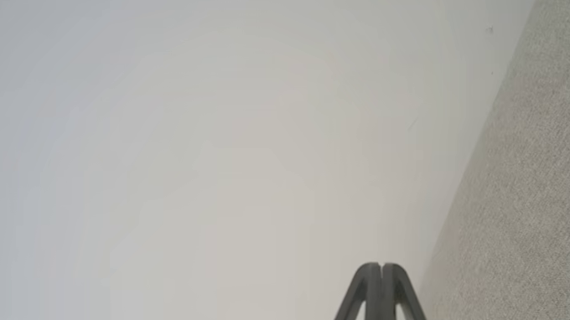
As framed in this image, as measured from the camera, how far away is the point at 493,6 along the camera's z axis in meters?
0.498

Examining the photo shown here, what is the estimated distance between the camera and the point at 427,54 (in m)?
0.523

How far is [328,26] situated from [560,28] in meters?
0.310

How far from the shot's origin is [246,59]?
52.9 centimetres

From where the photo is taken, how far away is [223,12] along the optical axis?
51.4 centimetres

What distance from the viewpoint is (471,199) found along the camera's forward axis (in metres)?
0.325

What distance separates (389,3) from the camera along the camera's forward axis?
51.0 cm

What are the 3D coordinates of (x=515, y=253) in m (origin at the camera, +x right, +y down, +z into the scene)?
(0.140, 0.057, 0.229)

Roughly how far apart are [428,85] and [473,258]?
0.298 meters

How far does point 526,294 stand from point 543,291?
17mm

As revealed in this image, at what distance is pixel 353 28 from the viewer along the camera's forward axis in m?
0.517

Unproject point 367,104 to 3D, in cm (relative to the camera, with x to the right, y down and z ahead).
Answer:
(10.6, -7.2, 53.3)

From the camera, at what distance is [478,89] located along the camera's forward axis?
1.755ft

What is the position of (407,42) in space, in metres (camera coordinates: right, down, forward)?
(0.155, -0.150, 0.520)

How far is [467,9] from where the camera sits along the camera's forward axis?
0.504m

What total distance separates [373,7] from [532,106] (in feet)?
1.000
